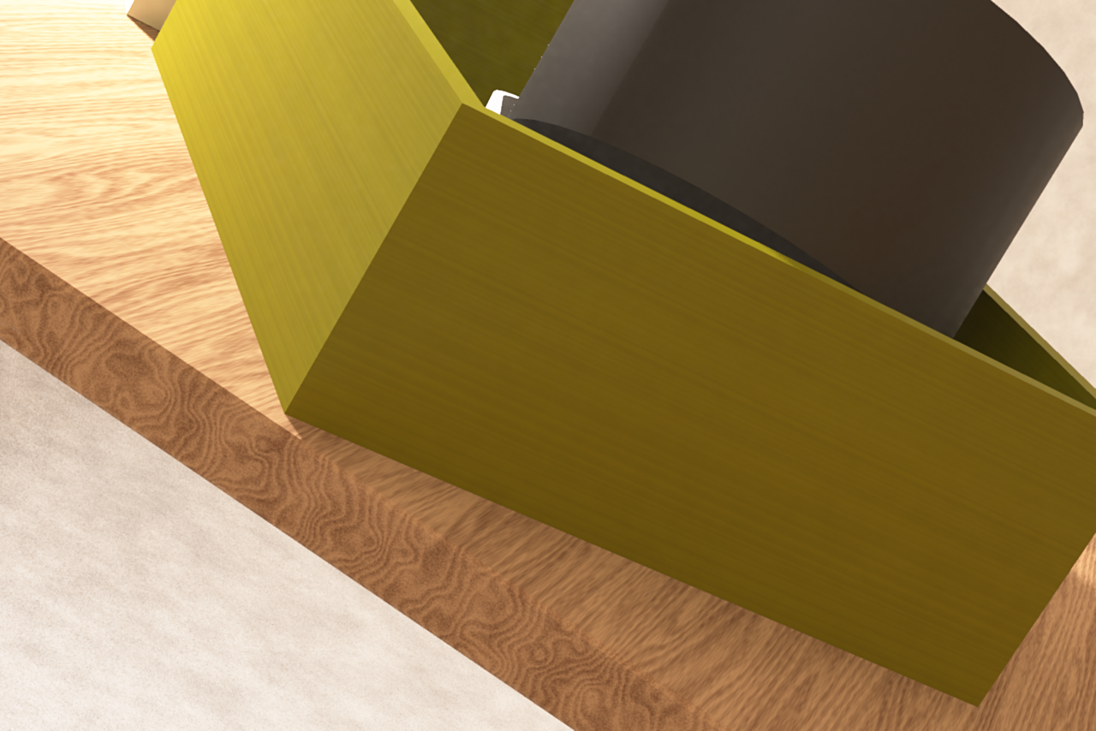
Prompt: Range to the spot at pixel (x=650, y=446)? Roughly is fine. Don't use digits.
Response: eight hundred ninety-one millimetres

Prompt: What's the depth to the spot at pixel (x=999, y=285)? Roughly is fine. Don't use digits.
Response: three thousand nine hundred sixteen millimetres

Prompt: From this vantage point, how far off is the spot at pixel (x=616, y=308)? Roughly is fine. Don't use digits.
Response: eight hundred sixty-six millimetres

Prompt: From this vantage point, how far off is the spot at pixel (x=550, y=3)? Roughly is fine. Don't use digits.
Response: one thousand two hundred thirty-one millimetres

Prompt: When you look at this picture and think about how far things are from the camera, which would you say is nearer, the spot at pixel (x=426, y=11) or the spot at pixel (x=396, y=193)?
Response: the spot at pixel (x=396, y=193)

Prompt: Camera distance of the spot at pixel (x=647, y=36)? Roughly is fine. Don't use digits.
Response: nine hundred forty-four millimetres

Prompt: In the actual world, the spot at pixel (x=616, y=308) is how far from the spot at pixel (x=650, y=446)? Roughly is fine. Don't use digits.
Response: fifty-five millimetres

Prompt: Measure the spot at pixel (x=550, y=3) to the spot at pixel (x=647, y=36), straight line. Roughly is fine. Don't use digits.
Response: two hundred ninety-four millimetres

